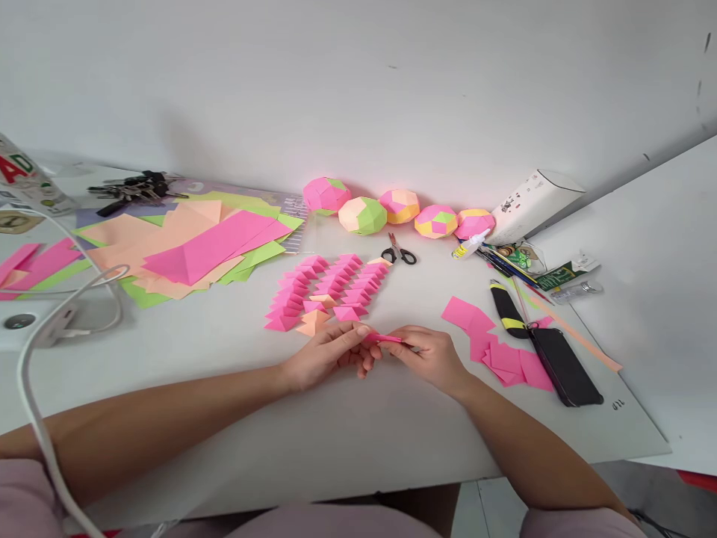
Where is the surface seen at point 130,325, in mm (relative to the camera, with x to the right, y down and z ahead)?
(-278, 92, 318)

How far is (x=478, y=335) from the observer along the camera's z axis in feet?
1.26

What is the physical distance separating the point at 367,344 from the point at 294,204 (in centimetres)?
40.5

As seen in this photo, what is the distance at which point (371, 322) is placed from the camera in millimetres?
366

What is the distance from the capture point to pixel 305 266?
0.40 meters

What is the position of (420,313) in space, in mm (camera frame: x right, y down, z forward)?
(106, 100, 396)

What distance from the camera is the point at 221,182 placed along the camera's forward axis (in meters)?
0.53

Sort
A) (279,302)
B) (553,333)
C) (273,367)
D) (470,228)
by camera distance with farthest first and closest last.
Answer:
(470,228)
(553,333)
(279,302)
(273,367)

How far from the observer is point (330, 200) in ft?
1.51

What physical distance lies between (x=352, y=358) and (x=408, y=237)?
34.9cm

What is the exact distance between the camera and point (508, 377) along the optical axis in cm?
34.3

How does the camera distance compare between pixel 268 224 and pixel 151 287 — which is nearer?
pixel 151 287

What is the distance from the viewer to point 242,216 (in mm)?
464

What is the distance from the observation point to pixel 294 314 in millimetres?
352

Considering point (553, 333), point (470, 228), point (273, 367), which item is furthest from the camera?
point (470, 228)

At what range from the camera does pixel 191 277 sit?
37.1 cm

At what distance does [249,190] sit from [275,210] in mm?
94

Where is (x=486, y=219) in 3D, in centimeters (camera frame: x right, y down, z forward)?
(27.9, -14.3, 49.9)

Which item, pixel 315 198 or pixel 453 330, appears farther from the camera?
pixel 315 198

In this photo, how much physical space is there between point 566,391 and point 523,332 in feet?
0.39

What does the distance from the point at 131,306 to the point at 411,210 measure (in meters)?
0.48

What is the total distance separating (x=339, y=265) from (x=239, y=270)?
0.15 meters
